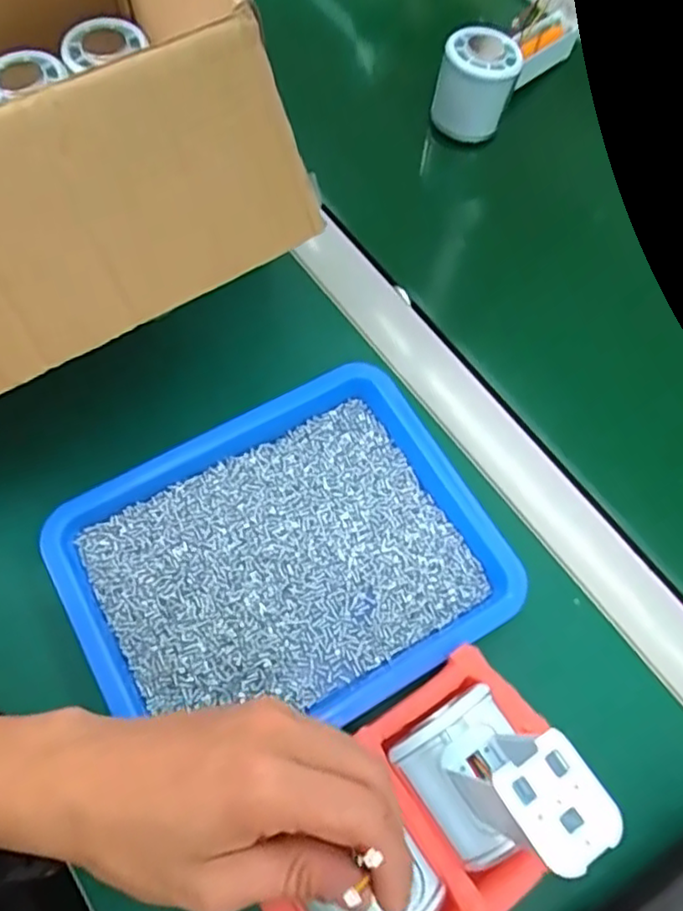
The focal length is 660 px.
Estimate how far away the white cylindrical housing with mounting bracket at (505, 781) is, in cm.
24.5
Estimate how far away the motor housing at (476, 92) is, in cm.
51.0
